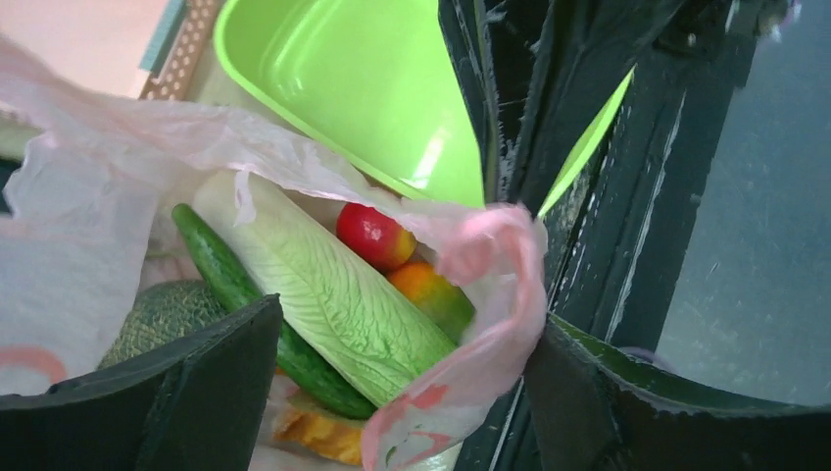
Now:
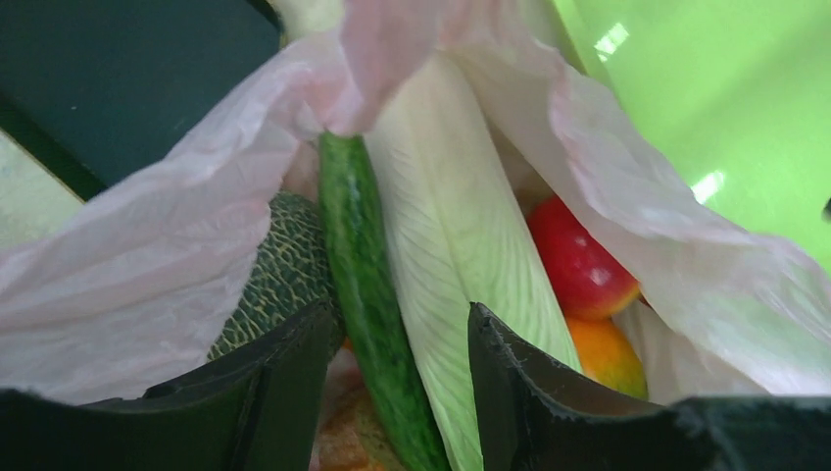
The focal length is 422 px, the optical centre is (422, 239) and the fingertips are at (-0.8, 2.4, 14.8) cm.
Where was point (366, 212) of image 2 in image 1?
[220, 257]
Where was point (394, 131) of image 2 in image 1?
[224, 215]
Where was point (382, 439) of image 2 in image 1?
[301, 392]
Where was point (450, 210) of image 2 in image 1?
[270, 237]
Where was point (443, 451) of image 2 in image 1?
[345, 381]
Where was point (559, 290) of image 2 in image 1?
[360, 253]
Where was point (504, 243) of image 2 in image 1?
[309, 239]
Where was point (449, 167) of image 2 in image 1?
[261, 217]
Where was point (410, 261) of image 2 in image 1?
[262, 275]
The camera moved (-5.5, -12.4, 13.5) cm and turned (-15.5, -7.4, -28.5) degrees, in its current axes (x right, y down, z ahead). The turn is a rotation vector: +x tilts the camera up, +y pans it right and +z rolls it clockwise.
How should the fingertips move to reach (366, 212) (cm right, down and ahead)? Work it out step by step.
In image 1: (220, 257)
Lens distortion: small
Without the rotation = (220, 257) rotated by (15.5, 7.4, 28.5) degrees = (316, 60)
Shift in y = 60 - 212 = -152 px
Pixels from centre = 60 - 239 = -179 px
Depth = (focal length · move down - pixels from centre · move ahead) / shift = (422 · (-12.4) - (-179) · 13.5) / (-152) = (-5232.8 - (-2416.5)) / (-152) = -2816.3 / (-152) = 18.5 cm
Right of the camera = (x - centre x) · depth / focal length = (366 - 422) · 18.5 / 422 = -2.5 cm
Down from the camera = (y - centre y) · depth / focal length = (212 - 239) · 18.5 / 422 = -1.2 cm
From the fingertips = (right, down, depth) - fingertips = (-2.5, -1.2, 18.5) - (-0.8, 2.4, 14.8) = (-1.7, -3.6, 3.7) cm
Between the fingers? no
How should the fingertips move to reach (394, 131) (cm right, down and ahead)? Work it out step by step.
In image 1: (224, 215)
Lens distortion: small
Without the rotation = (224, 215) rotated by (15.5, 7.4, 28.5) degrees = (337, 20)
Shift in y = 20 - 131 = -111 px
Pixels from centre = 20 - 239 = -219 px
Depth = (focal length · move down - pixels from centre · move ahead) / shift = (422 · (-12.4) - (-219) · 13.5) / (-111) = (-5232.8 - (-2956.5)) / (-111) = -2276.3 / (-111) = 20.5 cm
Right of the camera = (x - centre x) · depth / focal length = (394 - 422) · 20.5 / 422 = -1.4 cm
Down from the camera = (y - centre y) · depth / focal length = (131 - 239) · 20.5 / 422 = -5.2 cm
From the fingertips = (right, down, depth) - fingertips = (-1.4, -5.2, 20.5) - (-0.8, 2.4, 14.8) = (-0.6, -7.6, 5.7) cm
Between the fingers? no
